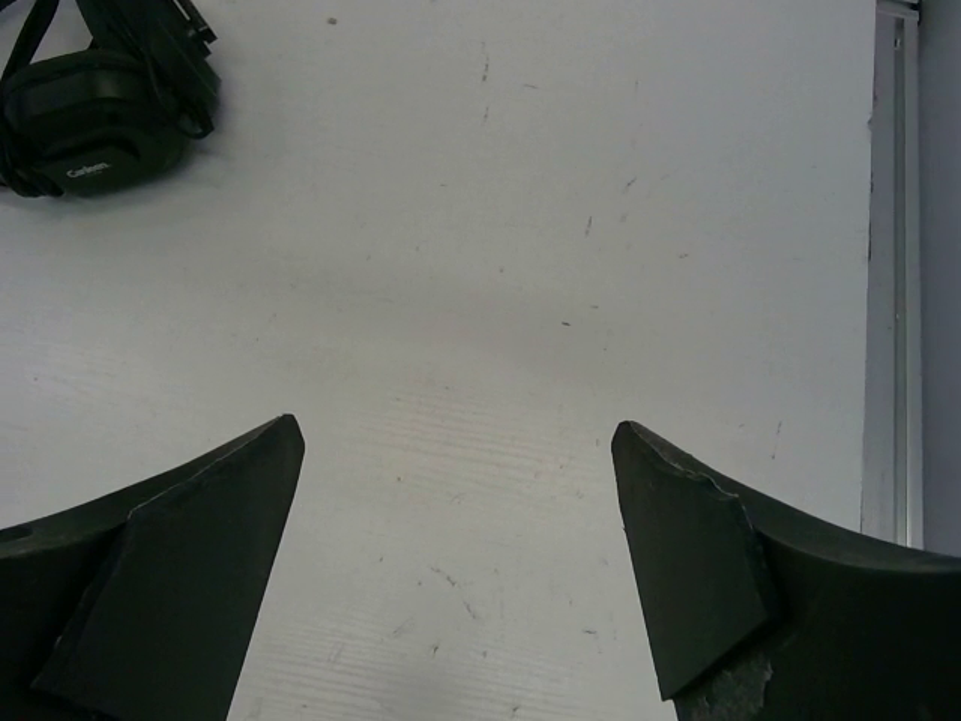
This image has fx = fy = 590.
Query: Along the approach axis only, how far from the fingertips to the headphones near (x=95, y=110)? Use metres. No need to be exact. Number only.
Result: 0.21
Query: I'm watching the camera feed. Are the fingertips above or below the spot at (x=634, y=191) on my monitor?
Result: below
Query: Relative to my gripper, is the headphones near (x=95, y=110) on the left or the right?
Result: left
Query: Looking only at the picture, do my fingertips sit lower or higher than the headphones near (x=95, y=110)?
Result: lower
